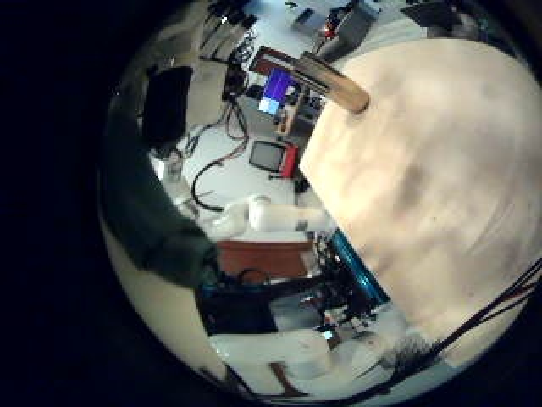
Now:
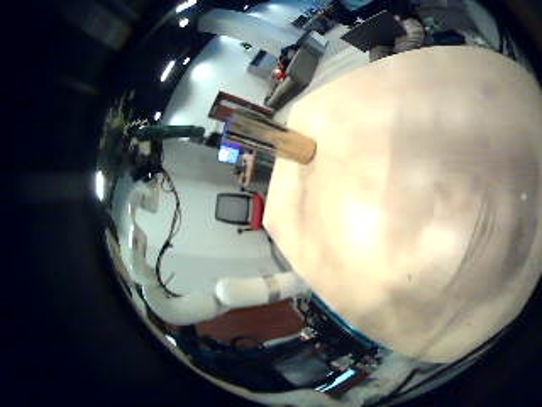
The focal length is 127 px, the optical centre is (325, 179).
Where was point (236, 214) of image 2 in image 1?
[269, 161]
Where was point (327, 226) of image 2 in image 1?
[367, 168]
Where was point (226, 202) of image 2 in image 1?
[261, 149]
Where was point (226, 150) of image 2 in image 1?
[266, 100]
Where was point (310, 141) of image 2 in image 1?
[364, 93]
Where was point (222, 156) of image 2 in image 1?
[262, 106]
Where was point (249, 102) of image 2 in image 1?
[293, 58]
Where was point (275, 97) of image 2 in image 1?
[321, 54]
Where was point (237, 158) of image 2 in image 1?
[277, 110]
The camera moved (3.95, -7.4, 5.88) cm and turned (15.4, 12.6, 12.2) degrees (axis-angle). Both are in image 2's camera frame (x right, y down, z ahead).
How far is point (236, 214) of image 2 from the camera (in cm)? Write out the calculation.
Same point in image 1: (269, 161)
Lens distortion: too large to triangulate
Depth ≈ 152.6 cm
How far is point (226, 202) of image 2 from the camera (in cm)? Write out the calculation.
Same point in image 1: (261, 149)
Lens distortion: too large to triangulate
Depth ≈ 148.7 cm
